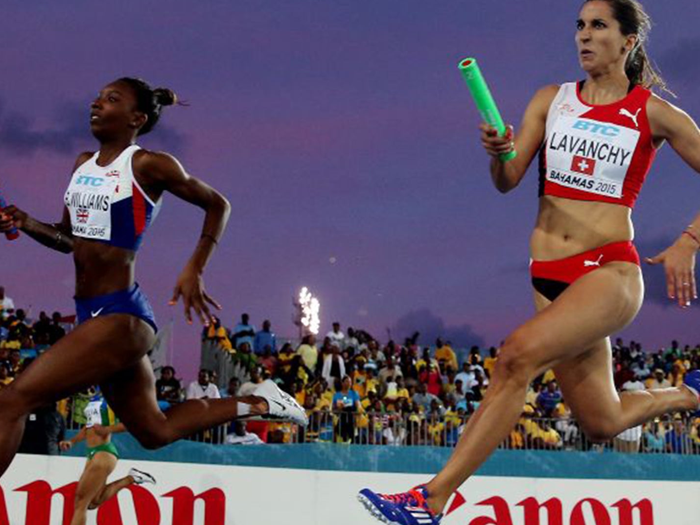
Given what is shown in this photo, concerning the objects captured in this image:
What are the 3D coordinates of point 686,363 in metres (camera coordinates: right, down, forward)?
(8.31, 2.49, 25.53)

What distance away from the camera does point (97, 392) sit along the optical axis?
12645 millimetres

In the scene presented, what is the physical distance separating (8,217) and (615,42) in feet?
11.4

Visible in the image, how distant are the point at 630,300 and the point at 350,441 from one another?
10.8m

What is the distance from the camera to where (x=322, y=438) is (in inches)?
601

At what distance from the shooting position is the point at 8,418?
5.17 m

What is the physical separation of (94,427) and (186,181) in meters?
5.30

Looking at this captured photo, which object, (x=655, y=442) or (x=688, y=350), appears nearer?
(x=655, y=442)

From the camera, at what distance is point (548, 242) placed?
520 cm

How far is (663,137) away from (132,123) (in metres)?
3.05

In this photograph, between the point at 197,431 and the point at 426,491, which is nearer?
the point at 426,491

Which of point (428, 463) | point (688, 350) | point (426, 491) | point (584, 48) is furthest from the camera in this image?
point (688, 350)

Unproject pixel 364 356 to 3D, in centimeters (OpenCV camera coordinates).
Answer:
(30, 187, 2049)

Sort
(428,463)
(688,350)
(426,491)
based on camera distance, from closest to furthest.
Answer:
(426,491) → (428,463) → (688,350)

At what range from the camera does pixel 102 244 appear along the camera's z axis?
583 cm

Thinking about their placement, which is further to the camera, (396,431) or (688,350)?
(688,350)

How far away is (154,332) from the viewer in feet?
19.3

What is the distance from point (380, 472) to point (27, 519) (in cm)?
472

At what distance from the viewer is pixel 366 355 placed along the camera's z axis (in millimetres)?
20927

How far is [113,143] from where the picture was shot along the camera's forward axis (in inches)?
240

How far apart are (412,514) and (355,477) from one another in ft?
30.8

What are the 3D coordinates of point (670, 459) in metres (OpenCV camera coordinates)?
(5.10, 3.13, 16.47)

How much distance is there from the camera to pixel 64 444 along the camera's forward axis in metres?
12.0
